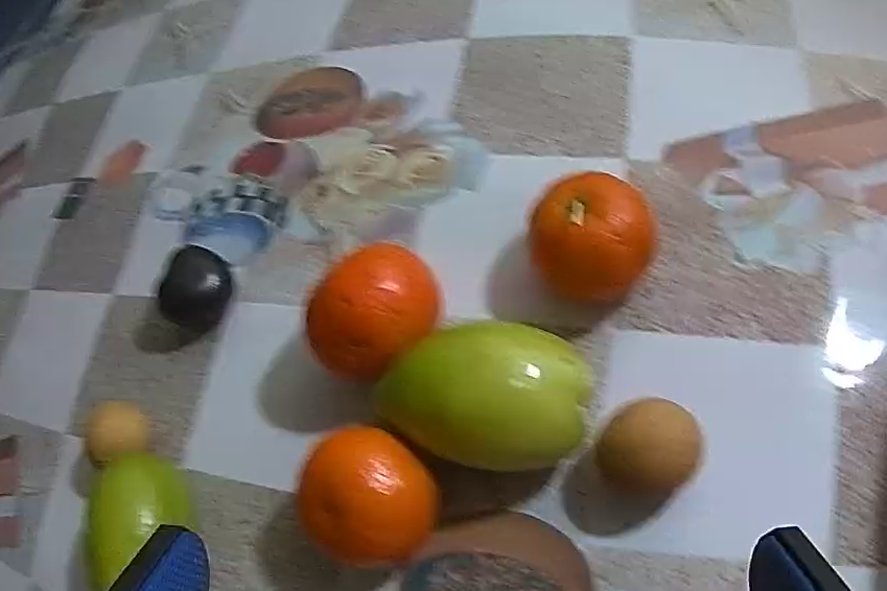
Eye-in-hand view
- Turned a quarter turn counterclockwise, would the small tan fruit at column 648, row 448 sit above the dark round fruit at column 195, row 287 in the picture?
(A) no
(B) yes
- (B) yes
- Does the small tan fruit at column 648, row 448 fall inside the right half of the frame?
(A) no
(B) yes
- (B) yes
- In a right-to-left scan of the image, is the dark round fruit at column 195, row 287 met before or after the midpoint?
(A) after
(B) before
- (A) after
